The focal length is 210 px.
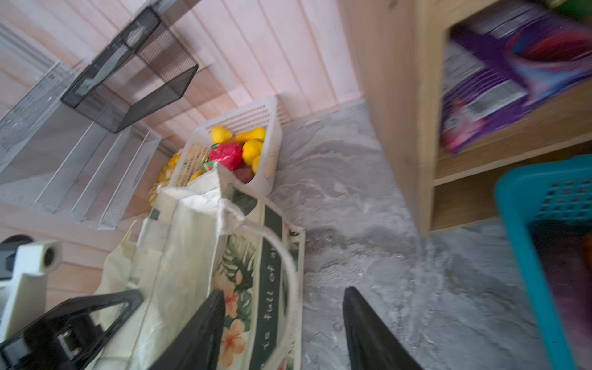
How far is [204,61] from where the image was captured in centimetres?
54.2

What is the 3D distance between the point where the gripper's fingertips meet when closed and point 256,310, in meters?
0.206

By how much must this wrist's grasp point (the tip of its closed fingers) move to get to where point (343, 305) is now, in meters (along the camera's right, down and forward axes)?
(0.030, 0.004, 0.003)

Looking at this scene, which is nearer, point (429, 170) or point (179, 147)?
point (429, 170)

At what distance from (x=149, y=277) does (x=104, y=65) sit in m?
0.429

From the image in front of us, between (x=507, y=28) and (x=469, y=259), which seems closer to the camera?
(x=507, y=28)

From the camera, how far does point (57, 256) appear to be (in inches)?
9.55

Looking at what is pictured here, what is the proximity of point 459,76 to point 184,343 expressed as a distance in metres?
0.275

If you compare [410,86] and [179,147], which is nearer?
[410,86]

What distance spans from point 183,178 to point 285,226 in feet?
1.403

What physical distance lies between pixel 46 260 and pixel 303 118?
1.816 feet

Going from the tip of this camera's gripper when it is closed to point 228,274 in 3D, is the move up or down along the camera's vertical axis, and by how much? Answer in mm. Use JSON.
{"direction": "down", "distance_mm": 56}

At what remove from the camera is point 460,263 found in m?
0.290

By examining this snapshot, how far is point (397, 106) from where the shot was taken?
18.4 centimetres

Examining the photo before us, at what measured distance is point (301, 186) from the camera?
0.492m

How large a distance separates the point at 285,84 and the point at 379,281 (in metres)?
0.478

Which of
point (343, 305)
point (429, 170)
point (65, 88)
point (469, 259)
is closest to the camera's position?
point (343, 305)

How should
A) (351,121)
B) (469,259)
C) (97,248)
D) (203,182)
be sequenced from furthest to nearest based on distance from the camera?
(97,248), (351,121), (469,259), (203,182)

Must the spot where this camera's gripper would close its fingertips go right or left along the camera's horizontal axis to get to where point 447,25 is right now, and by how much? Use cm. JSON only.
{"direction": "right", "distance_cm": 7.8}

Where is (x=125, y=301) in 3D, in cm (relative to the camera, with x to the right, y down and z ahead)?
(-18.2, 13.1, 24.2)

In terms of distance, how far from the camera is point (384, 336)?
0.064m

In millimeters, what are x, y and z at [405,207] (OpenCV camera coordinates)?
(215, 42, 357)

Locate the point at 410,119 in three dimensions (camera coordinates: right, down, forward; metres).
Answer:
(0.099, -0.045, 0.158)

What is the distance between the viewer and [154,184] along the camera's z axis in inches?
32.00

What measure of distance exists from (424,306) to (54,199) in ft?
2.708

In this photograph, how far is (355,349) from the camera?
0.082m

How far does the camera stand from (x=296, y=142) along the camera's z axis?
0.568m
